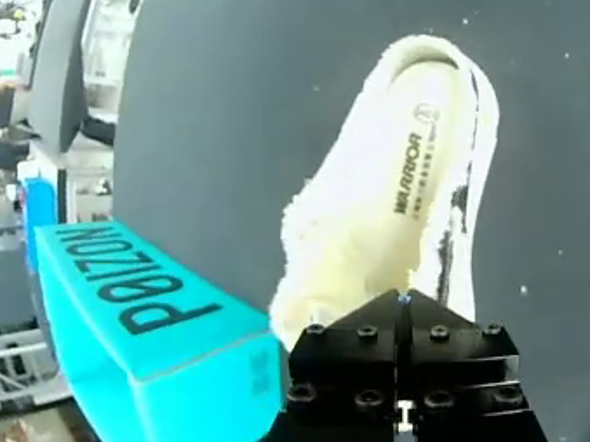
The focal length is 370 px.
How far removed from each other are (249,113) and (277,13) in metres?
0.099

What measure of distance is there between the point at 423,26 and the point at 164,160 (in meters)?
0.353

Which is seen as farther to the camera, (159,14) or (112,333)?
(159,14)

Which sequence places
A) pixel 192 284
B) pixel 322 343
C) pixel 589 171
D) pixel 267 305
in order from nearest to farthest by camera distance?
pixel 322 343 → pixel 589 171 → pixel 267 305 → pixel 192 284

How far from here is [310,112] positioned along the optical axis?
0.290 m

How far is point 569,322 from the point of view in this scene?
0.587 ft

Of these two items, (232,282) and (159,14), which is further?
(159,14)

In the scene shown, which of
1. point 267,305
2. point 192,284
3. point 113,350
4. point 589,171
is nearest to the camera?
point 589,171

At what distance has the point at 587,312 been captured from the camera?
0.561 feet

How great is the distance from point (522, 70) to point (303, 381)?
0.697 ft

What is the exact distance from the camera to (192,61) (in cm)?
40.3

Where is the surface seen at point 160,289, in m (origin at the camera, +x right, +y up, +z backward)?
(-0.144, -0.074, -0.366)

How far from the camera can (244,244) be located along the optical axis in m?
0.359

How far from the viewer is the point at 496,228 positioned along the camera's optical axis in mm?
205

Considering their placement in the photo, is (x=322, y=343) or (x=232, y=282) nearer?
(x=322, y=343)

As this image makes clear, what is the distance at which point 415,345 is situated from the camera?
0.270ft

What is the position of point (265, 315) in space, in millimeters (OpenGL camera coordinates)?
(-32, -91, -350)

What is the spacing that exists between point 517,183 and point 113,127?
1188 millimetres

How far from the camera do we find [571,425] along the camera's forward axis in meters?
0.180

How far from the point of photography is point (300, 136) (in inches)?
11.77

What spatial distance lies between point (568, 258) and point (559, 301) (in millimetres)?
30

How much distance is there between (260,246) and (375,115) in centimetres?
18.5

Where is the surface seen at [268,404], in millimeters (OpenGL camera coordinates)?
(-38, -187, -345)
